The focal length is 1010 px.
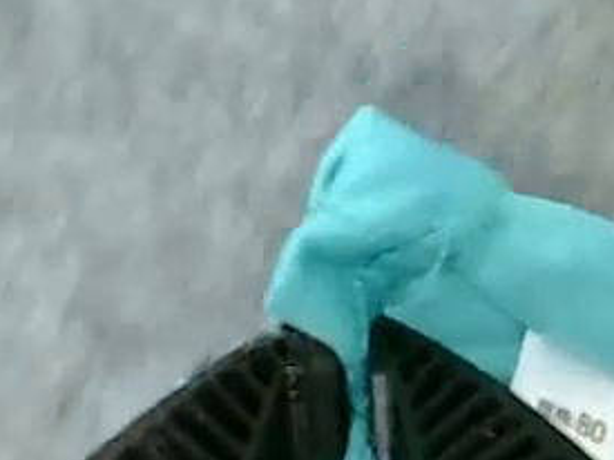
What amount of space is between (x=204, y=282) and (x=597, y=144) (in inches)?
1.73

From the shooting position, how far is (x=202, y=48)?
0.101 meters

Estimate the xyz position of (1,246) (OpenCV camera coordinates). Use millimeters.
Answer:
(-31, 2, 106)

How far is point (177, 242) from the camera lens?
106 mm

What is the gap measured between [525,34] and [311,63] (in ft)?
0.073

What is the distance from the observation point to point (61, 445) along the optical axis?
0.370 ft

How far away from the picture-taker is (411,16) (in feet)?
0.333

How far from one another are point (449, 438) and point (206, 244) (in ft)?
0.104

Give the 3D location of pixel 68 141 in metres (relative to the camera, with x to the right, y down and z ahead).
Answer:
(-0.024, -0.009, 0.103)

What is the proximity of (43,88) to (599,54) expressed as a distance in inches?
2.23

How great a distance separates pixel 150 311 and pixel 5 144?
22 millimetres

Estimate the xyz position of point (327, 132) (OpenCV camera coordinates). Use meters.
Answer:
(0.002, -0.010, 0.104)

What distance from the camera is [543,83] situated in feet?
0.341

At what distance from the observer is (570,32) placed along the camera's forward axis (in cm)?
10.3

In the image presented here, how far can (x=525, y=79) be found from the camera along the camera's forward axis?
0.104 meters

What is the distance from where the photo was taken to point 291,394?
0.109 meters

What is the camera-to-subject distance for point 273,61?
0.102m
